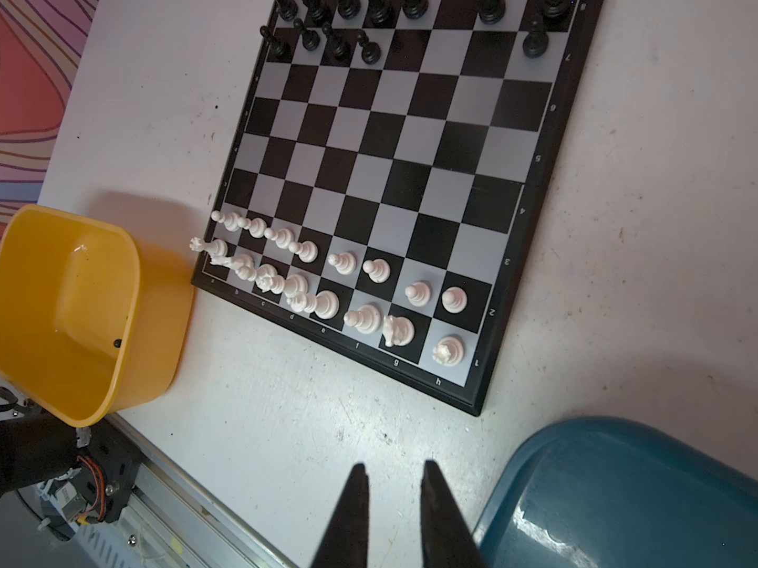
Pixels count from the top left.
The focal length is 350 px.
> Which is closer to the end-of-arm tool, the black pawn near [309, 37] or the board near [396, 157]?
The board
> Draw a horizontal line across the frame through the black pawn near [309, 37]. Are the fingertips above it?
No
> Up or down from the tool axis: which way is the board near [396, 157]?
Up
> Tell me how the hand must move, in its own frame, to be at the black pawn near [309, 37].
0.065 m left, 0.125 m up, 0.296 m forward
